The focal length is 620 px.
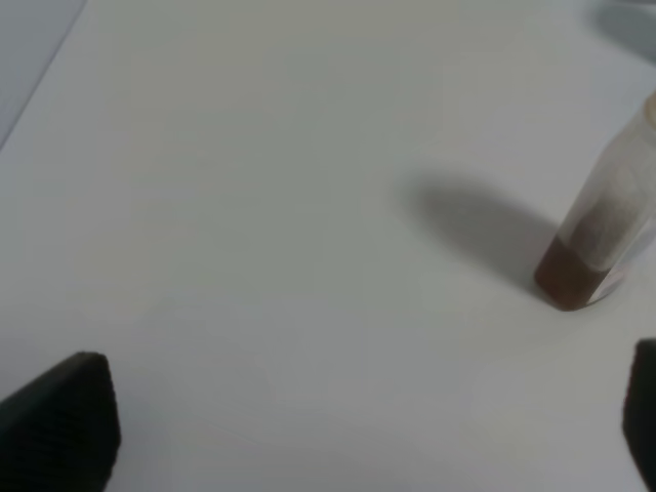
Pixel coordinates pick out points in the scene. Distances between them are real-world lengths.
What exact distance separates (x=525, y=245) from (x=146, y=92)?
32.5cm

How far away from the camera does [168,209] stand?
43.9cm

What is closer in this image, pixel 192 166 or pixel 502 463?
pixel 502 463

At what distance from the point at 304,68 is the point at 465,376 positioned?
0.315m

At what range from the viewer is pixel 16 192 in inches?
17.65

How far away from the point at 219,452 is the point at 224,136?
25.2cm

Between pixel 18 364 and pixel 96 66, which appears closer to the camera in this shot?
pixel 18 364

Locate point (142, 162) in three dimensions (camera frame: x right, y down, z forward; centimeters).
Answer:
(-13.7, -6.0, 46.7)

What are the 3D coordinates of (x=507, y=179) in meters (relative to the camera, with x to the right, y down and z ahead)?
(0.136, -0.047, 0.469)

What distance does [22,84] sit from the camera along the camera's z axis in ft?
1.691

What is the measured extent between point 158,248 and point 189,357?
8.8cm

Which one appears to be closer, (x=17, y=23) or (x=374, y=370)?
(x=374, y=370)

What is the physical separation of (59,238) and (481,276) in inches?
11.10

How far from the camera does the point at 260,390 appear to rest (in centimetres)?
35.0

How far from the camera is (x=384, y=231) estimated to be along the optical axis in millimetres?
433

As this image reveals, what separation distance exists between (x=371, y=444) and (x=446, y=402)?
5.0 cm

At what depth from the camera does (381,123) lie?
0.506 metres

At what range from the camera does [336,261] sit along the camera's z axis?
0.414 meters

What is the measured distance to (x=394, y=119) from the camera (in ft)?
1.672

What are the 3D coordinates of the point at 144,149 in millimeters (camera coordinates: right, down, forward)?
(-139, -71, 476)

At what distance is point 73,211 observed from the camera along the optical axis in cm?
43.7
